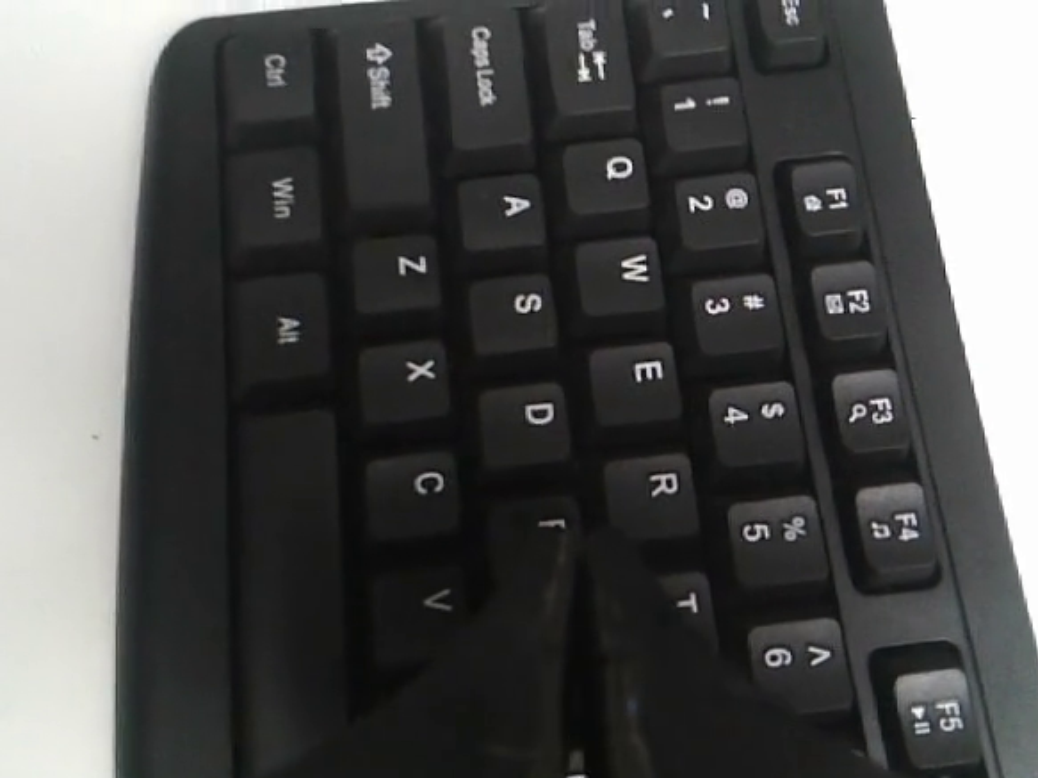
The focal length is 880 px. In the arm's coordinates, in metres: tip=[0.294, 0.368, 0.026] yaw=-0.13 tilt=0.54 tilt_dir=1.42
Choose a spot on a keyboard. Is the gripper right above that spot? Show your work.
Keyboard: at (193, 534)
Spot straight below the gripper: (574, 627)
Offset right in the image ~ -0.062 m
Offset up in the image ~ 0.014 m
Image right, in the arm's axes = (cos(yaw), sin(yaw)) = (cos(-0.13), sin(-0.13)) = (0.992, -0.130)
Image up, in the arm's axes = (-sin(yaw), cos(yaw)) = (0.130, 0.992)
Move = offset right * image right + offset up * image up = -0.062 * (0.992, -0.130) + 0.014 * (0.130, 0.992) = (-0.060, 0.022) m
New position = tip + move = (0.294, 0.368) + (-0.060, 0.022) = (0.234, 0.390) m
Distance to move = sqrt((-0.060)**2 + 0.022**2) = 0.064 m
Lined up (within 0.02 m)? 0.064 >= 0.02, so no
